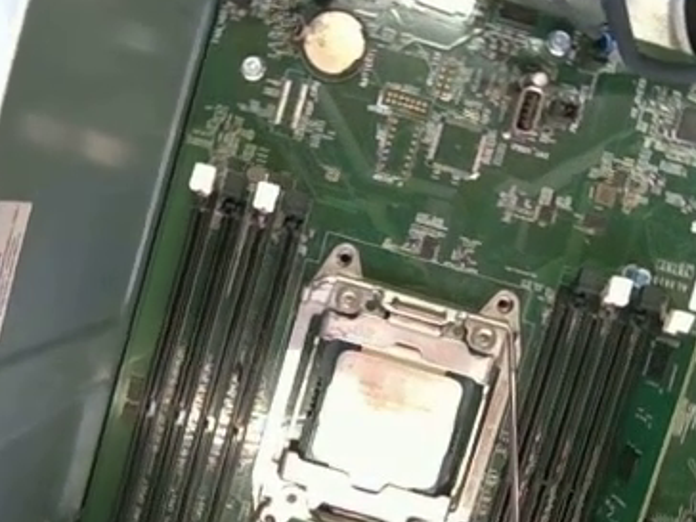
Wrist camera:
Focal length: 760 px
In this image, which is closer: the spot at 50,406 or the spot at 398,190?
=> The spot at 50,406
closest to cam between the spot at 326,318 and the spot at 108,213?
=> The spot at 108,213
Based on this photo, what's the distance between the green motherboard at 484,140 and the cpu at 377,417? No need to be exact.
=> 0.10 m
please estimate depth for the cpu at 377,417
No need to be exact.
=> 0.25 m
